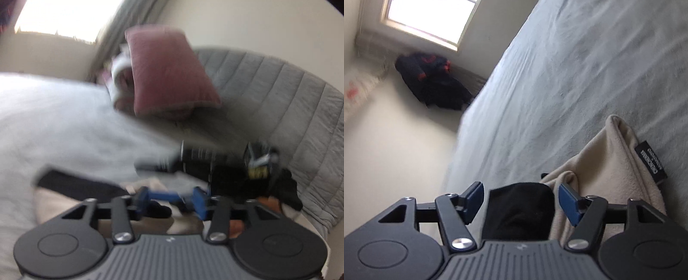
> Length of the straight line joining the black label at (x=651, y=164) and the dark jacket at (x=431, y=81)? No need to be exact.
It's about 246 centimeters.
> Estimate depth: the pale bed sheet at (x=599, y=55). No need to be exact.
It's 23 centimeters away.
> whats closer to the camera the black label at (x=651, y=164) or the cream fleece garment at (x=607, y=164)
Should be the black label.
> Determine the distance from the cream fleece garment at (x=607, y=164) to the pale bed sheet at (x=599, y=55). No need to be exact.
I get 17 centimeters.
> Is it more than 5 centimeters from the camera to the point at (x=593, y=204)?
Yes
